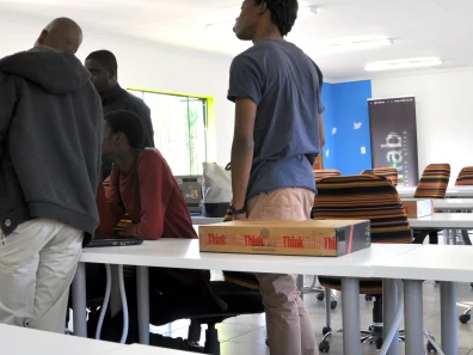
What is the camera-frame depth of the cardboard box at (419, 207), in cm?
356.8
